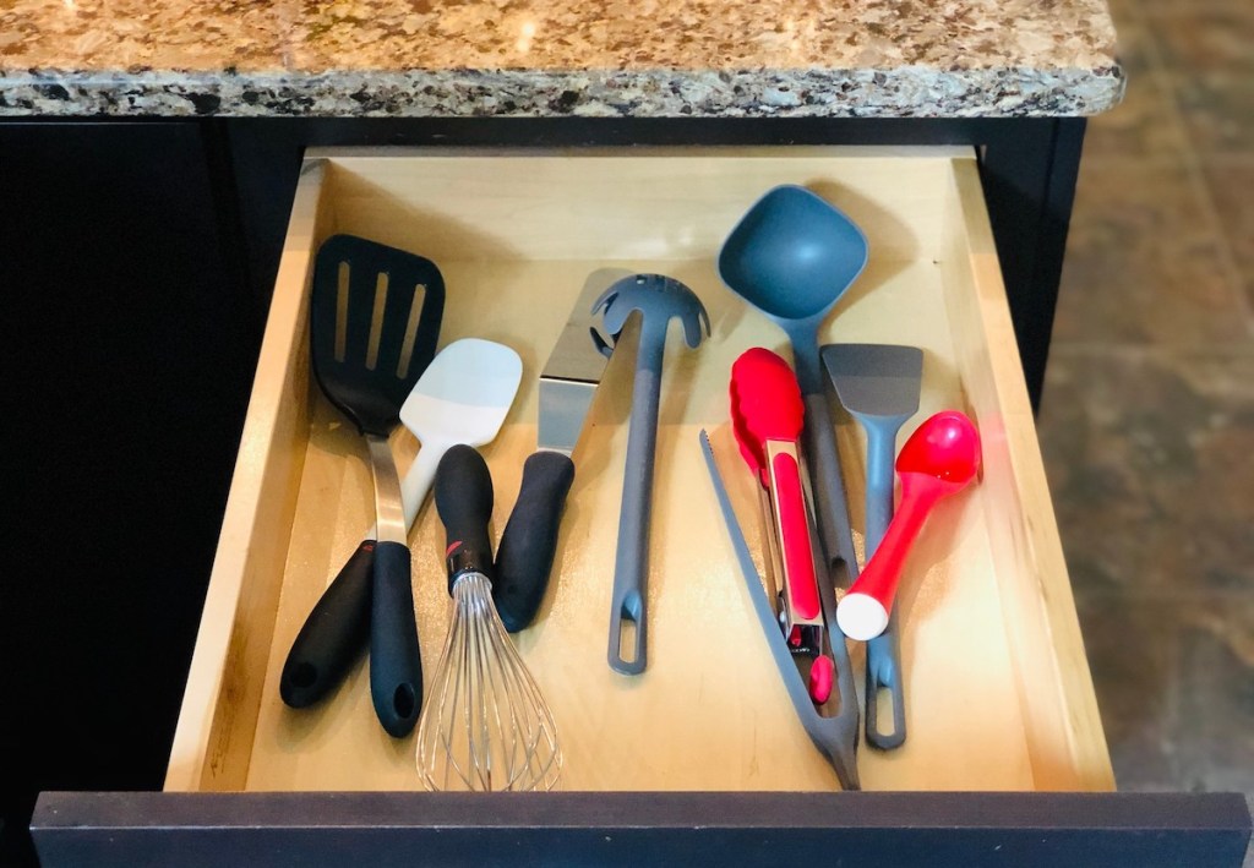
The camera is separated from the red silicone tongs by 43.0 inches.
